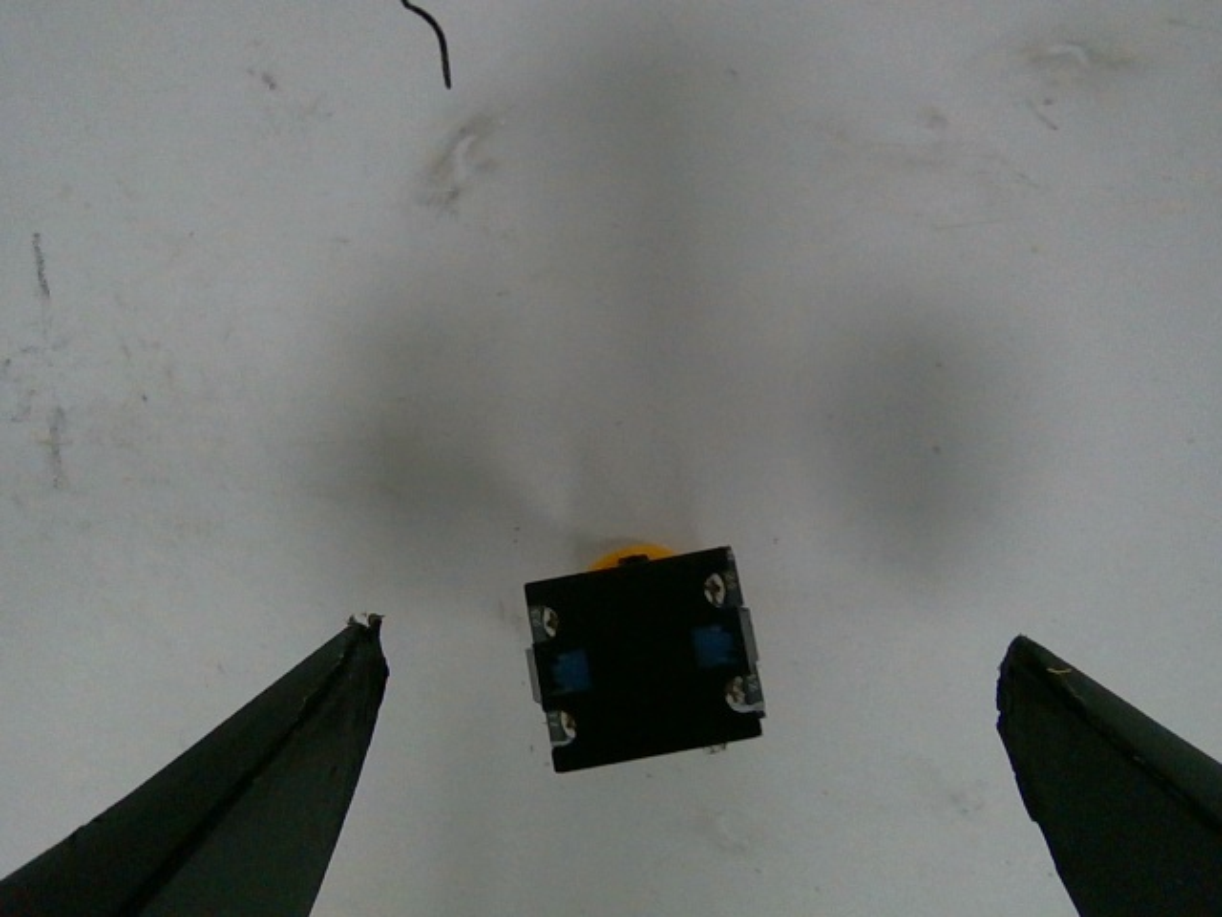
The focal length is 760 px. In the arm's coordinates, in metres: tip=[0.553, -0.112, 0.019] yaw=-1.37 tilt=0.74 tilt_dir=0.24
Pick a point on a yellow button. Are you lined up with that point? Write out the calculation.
Yellow button: at (644, 656)
Going straight down, the gripper lands at: (671, 630)
Gap right in the picture ≈ -0.004 m
Gap up in the picture ≈ -0.004 m
Picture right, in the arm's axes = (cos(yaw), sin(yaw)) = (cos(-1.37), sin(-1.37)) = (0.199, -0.980)
Picture up, in the arm's axes = (-sin(yaw), cos(yaw)) = (0.980, 0.199)
Move = gap right × picture right + gap up × picture up = -0.004 × (0.199, -0.980) + (-0.004) × (0.980, 0.199) = (-0.005, 0.003) m
New position = tip + move = (0.553, -0.112) + (-0.005, 0.003) = (0.548, -0.109) m
Length of the move = √((-0.005)² + 0.003²) = 0.006 m
Lined up (within 0.02 m)? 0.006 < 0.02, so yes
